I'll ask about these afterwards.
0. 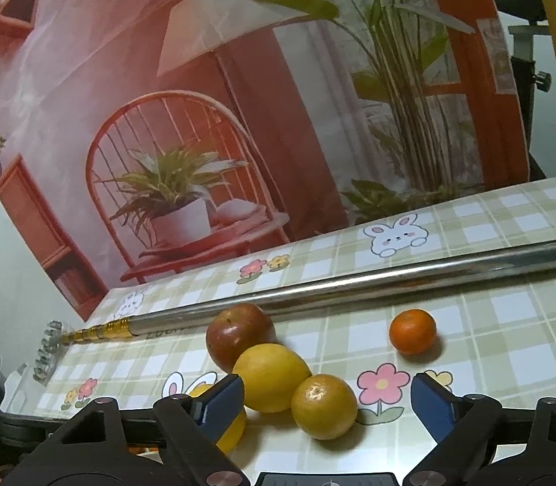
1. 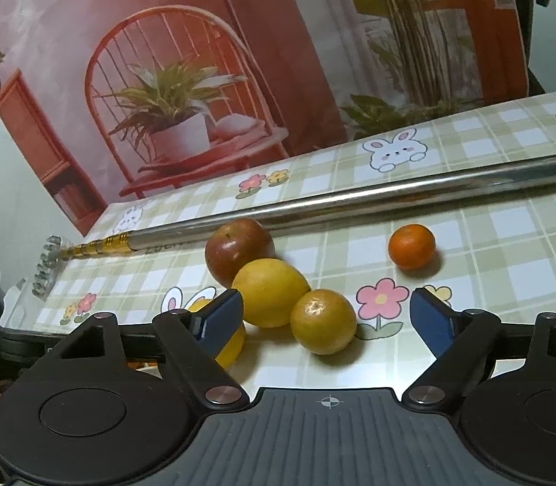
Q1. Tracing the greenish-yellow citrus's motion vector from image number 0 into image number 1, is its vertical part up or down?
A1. Up.

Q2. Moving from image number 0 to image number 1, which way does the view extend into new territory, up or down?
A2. Down.

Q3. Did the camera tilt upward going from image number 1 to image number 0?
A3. Yes.

